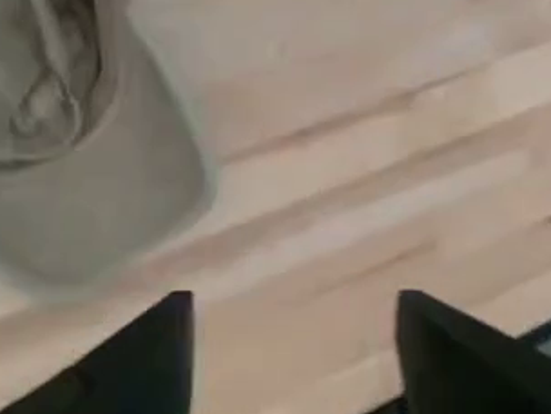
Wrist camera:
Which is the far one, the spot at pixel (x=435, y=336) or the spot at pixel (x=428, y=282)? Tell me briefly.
The spot at pixel (x=428, y=282) is the more distant one.
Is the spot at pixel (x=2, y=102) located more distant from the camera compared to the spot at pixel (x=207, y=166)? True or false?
False.
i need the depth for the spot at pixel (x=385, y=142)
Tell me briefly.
About 44 cm from the camera.
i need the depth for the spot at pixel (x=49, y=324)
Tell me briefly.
Its depth is about 37 cm.
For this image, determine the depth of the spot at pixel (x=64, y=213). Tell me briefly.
Maybe 34 cm.
